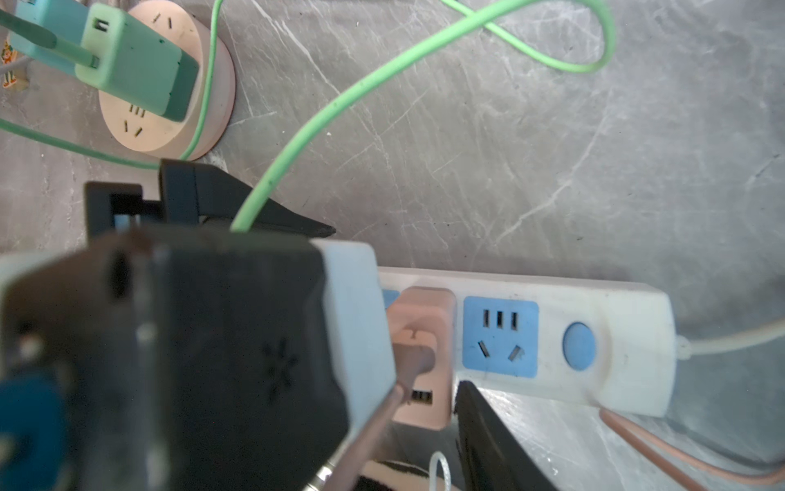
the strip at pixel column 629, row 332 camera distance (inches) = 4.6
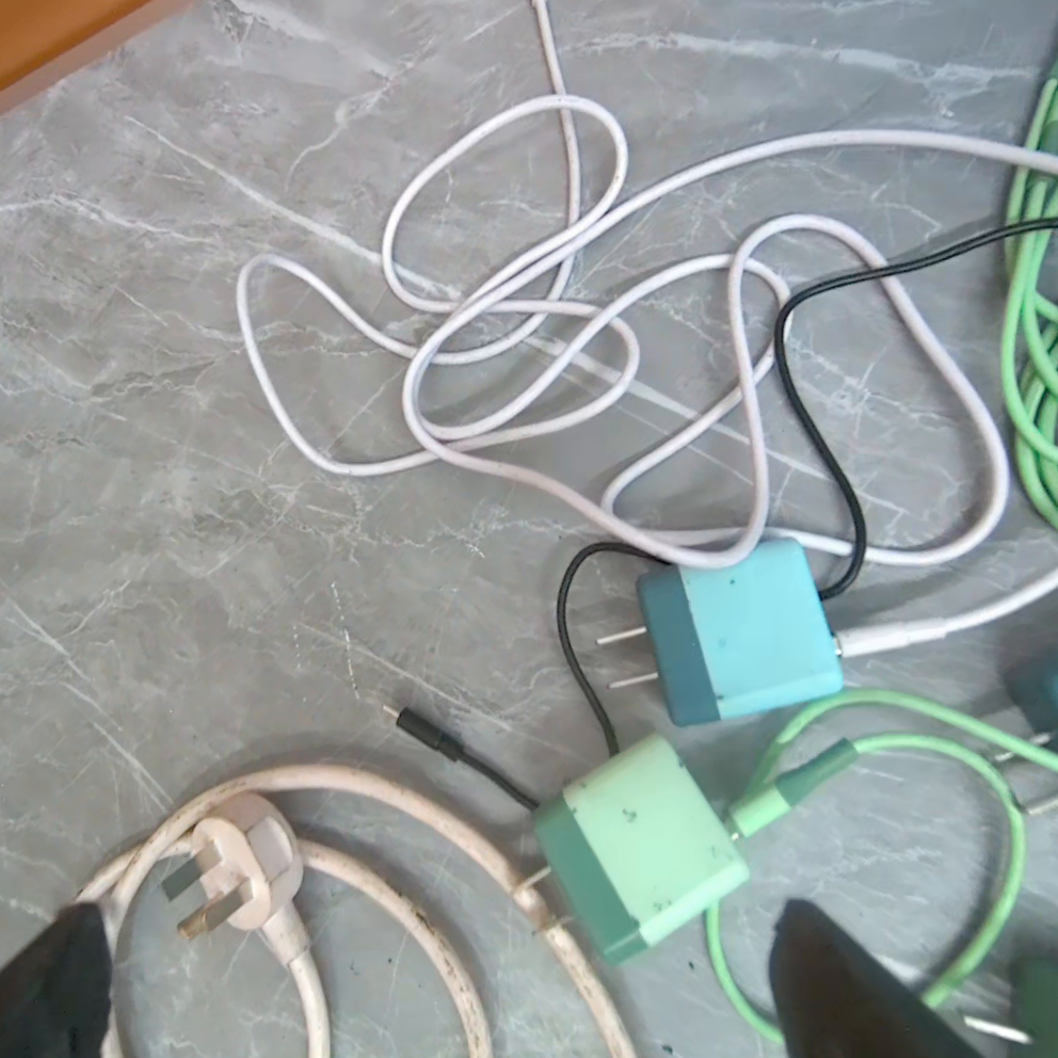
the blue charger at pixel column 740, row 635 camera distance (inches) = 7.6
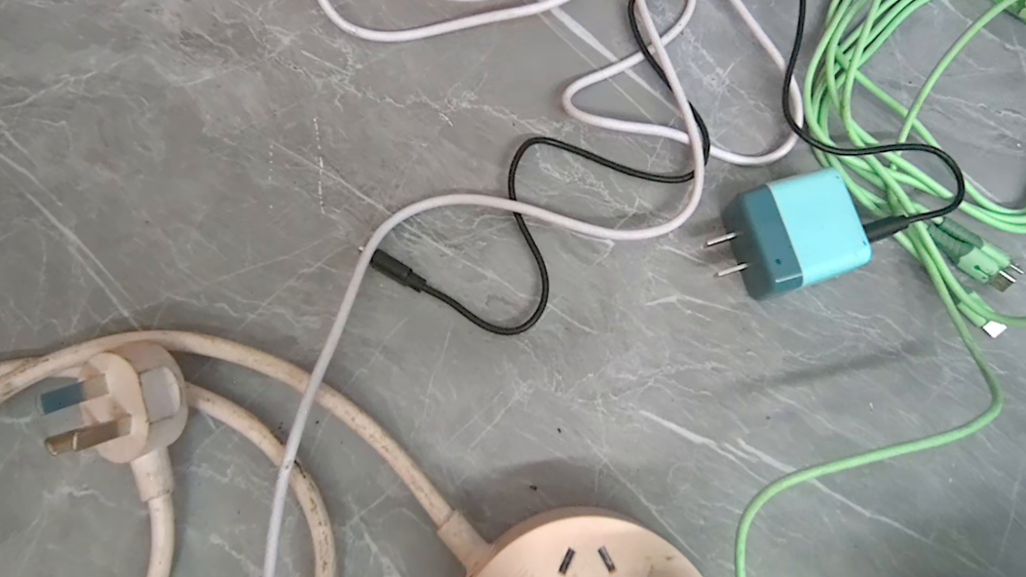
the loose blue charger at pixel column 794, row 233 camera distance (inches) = 10.2
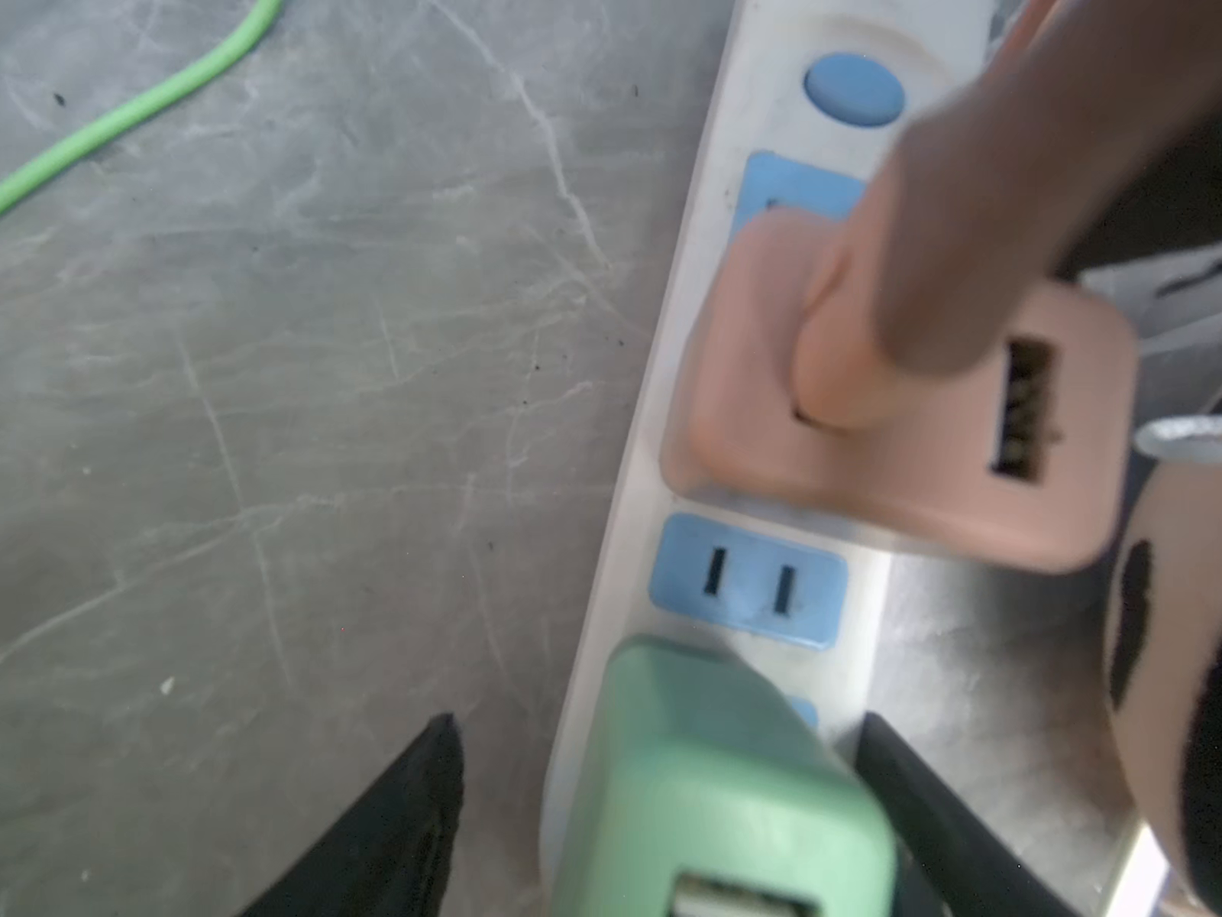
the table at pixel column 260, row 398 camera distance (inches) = 4.5
